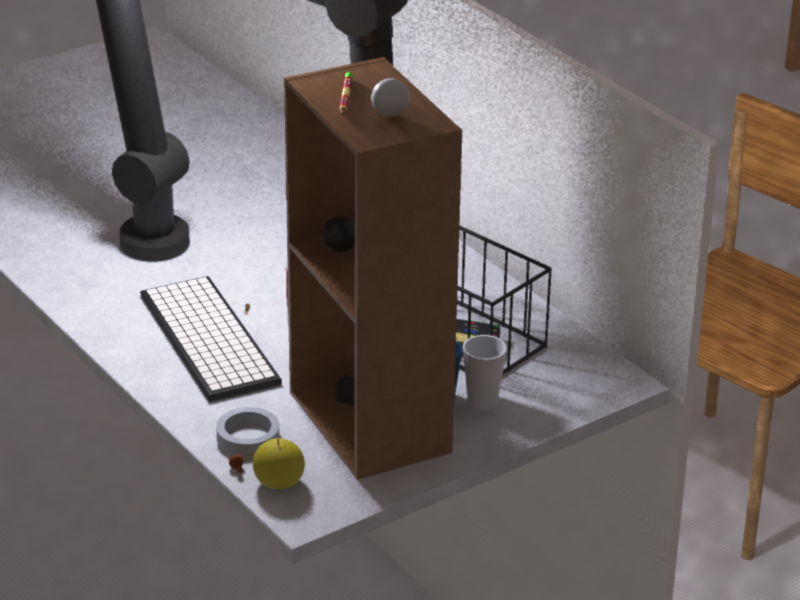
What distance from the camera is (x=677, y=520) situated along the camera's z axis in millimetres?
3825

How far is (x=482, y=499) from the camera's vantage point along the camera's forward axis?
434.1 cm

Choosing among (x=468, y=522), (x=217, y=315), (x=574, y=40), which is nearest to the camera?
(x=217, y=315)

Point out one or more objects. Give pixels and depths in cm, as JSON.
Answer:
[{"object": "keyboard", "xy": [210, 339], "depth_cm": 373.8}, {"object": "ball", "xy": [390, 97], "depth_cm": 317.8}]

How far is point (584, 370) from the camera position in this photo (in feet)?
12.147

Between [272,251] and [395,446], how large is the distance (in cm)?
70.4

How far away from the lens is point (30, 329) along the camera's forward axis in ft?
18.018

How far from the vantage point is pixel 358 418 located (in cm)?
337.2

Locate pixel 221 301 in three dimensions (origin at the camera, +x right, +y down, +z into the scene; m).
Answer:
(-0.315, 0.003, 3.841)

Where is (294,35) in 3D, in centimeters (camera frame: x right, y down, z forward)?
(-21.3, -53.5, 439.8)

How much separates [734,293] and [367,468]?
1.615 meters

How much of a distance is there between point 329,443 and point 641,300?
60.0cm

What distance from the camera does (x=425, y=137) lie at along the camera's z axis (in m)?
3.162

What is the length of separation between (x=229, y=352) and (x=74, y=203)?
627mm

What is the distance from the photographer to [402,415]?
3410 mm

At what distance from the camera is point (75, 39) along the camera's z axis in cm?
691.2

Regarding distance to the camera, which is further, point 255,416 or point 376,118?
point 255,416

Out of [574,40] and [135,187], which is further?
[574,40]
